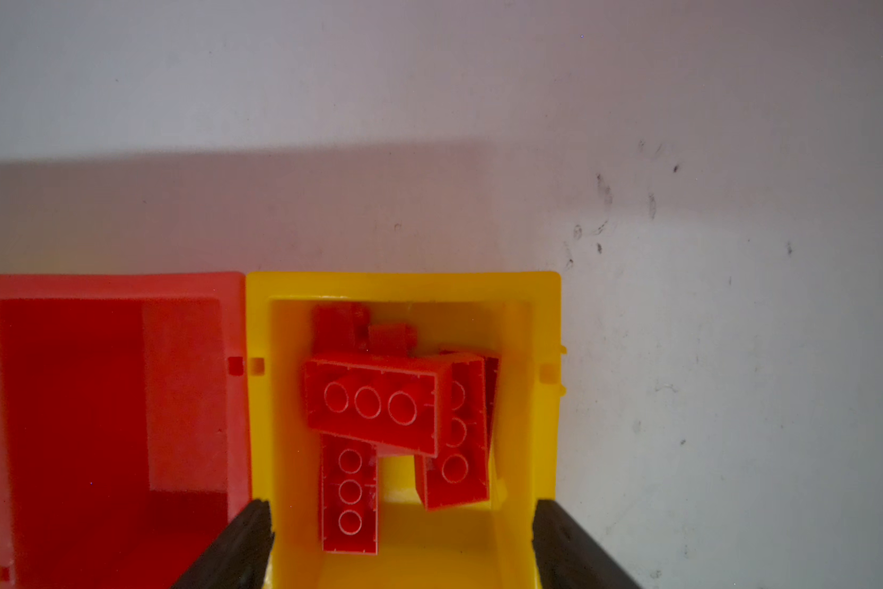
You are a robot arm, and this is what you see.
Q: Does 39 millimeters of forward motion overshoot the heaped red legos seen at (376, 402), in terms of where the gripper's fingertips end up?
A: No.
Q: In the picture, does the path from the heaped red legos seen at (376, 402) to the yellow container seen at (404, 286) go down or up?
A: Up.
